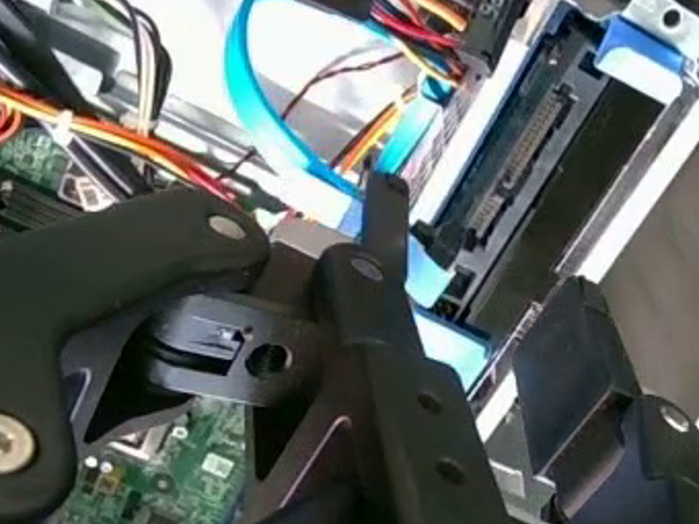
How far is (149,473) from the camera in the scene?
39.4 cm

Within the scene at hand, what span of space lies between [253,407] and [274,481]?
0.012m

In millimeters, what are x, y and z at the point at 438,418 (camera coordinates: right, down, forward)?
(10, 17, 87)

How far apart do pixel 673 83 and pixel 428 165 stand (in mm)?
63

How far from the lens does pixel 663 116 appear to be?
163mm

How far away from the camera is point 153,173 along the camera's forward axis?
0.273 metres

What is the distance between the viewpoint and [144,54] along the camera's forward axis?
0.872 feet

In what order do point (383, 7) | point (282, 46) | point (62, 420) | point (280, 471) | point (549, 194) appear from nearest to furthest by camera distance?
point (62, 420) → point (280, 471) → point (549, 194) → point (383, 7) → point (282, 46)

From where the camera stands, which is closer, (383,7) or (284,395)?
(284,395)

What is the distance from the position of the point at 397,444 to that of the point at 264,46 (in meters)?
0.259

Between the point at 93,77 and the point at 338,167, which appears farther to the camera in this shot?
the point at 93,77

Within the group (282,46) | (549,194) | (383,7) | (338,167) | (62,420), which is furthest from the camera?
(282,46)

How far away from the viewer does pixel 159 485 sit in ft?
1.304

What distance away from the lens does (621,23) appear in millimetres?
153

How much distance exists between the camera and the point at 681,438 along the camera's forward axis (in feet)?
0.367

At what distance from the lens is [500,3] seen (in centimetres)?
13.4

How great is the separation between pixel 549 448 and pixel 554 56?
8.2cm

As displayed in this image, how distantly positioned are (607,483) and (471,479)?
42mm

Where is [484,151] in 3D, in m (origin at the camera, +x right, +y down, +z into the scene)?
(0.029, -0.024, 0.177)

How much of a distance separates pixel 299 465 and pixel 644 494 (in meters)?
0.045

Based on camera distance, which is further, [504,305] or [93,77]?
[93,77]

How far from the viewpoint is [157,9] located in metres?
0.316

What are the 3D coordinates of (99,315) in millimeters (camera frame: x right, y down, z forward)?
(-26, 6, 86)
